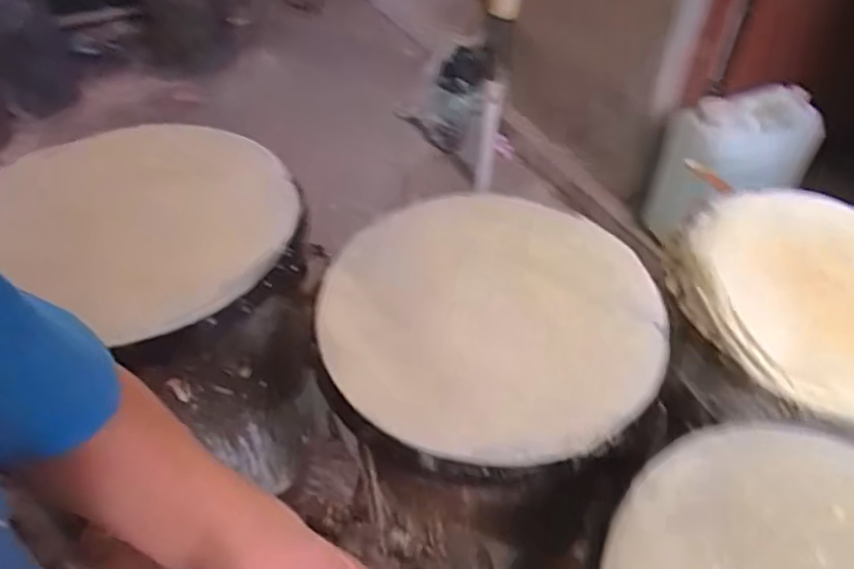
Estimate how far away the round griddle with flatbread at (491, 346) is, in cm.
73.9
